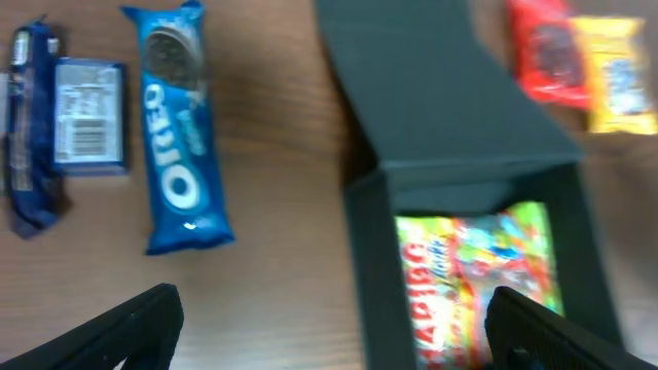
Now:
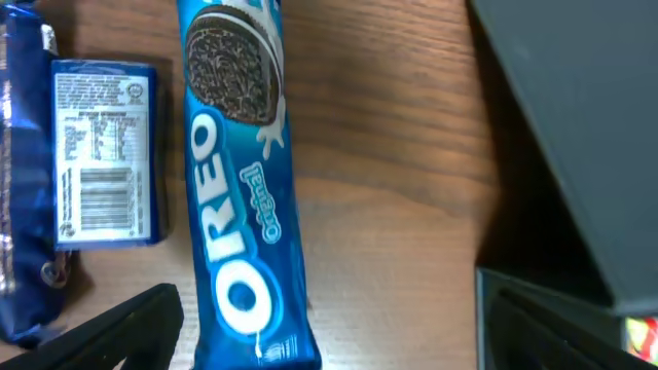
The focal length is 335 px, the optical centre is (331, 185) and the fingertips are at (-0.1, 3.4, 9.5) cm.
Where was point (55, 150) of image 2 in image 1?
[55, 108]
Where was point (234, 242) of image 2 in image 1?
[174, 154]
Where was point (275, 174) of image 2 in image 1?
[199, 119]
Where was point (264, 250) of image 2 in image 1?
[194, 159]
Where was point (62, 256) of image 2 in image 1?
[56, 177]
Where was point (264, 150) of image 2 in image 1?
[190, 104]
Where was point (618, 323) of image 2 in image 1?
[384, 175]
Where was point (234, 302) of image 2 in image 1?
[174, 190]
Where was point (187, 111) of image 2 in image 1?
[143, 83]
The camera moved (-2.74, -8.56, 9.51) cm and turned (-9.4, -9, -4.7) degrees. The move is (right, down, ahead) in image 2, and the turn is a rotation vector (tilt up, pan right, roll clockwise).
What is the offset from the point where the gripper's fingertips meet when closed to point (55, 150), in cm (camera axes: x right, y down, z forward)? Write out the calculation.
In image 1: (55, 108)
Lens distortion: small
Without the rotation = (55, 108) rotated by (9.4, 9, 4.7) degrees = (131, 40)
Parallax in y = 40 - 150 = -110 px
Pixels from centre = 40 - 185 = -145 px
Depth = (focal length * move down - pixels from centre * move ahead) / parallax = (335 * (-8.56) - (-145) * 9.51) / (-110) = (-2867.6 - (-1378.95)) / (-110) = -1488.65 / (-110) = 13.5 cm
Right of the camera: about -11.3 cm
Down from the camera: about -1.4 cm
Offset = (right, down, depth) - fingertips = (-11.3, -1.4, 13.5) - (-0.1, 3.4, 9.5) = (-11.2, -4.8, 4.0) cm
Is that point where the fingertips would close? no
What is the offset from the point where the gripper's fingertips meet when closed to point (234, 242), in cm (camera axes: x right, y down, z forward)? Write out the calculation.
In image 1: (174, 154)
Lens distortion: small
Without the rotation = (174, 154) rotated by (9.4, 9, 4.7) degrees = (236, 90)
Parallax in y = 90 - 242 = -152 px
Pixels from centre = 90 - 185 = -95 px
Depth = (focal length * move down - pixels from centre * move ahead) / parallax = (335 * (-8.56) - (-95) * 9.51) / (-152) = (-2867.6 - (-903.45)) / (-152) = -1964.15 / (-152) = 12.9 cm
Right of the camera = (x - centre x) * depth / focal length = (234 - 331) * 12.9 / 335 = -3.7 cm
Down from the camera = (y - centre y) * depth / focal length = (242 - 185) * 12.9 / 335 = 2.2 cm
Offset = (right, down, depth) - fingertips = (-3.7, 2.2, 12.9) - (-0.1, 3.4, 9.5) = (-3.6, -1.2, 3.4) cm
Is that point where the fingertips would close? no
